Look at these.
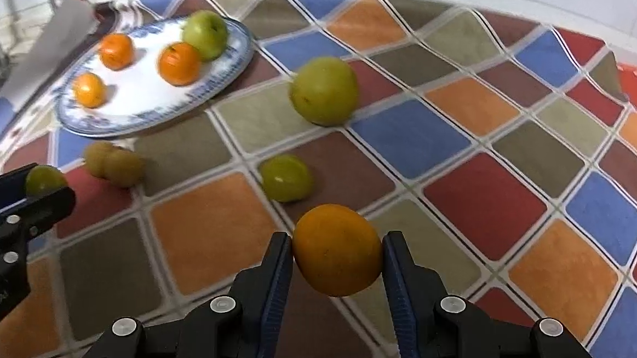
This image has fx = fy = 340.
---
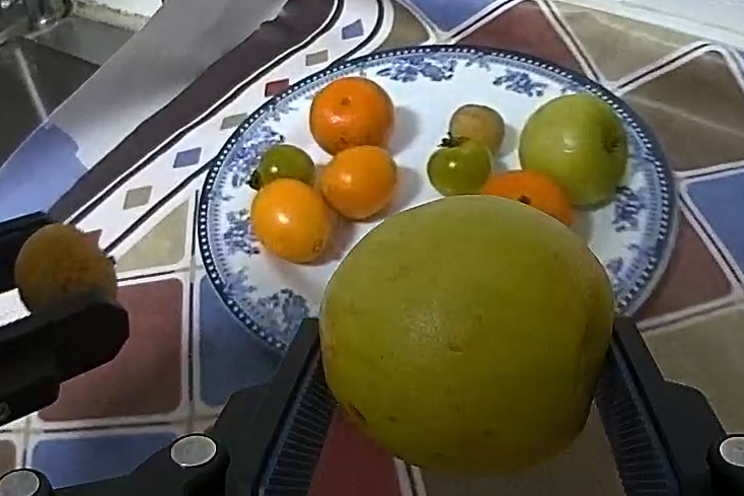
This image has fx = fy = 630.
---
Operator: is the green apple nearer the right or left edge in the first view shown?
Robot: left
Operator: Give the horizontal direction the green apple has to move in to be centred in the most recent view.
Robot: left
